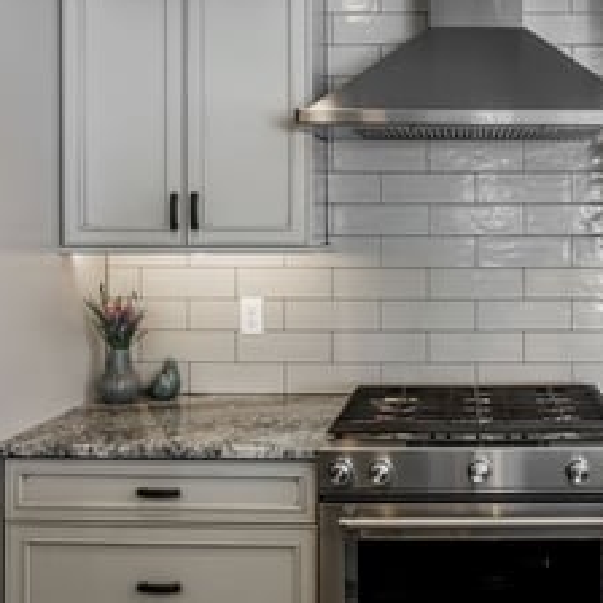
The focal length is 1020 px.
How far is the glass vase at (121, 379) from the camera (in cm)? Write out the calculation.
Edges: (118, 348), (118, 404)
True size ≈ 16.5 cm
Size in the image = 404 − 348 = 56 px
Depth = focal length × true size ÷ size in the image = 1020 × 16.5 ÷ 56 = 300.5 cm
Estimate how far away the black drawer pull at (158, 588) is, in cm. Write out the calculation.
Edges: (135, 588), (183, 588)
True size ≈ 11.6 cm
Size in the image = 183 − 135 = 48 px
Depth = focal length × true size ÷ size in the image = 1020 × 11.6 ÷ 48 = 246.5 cm
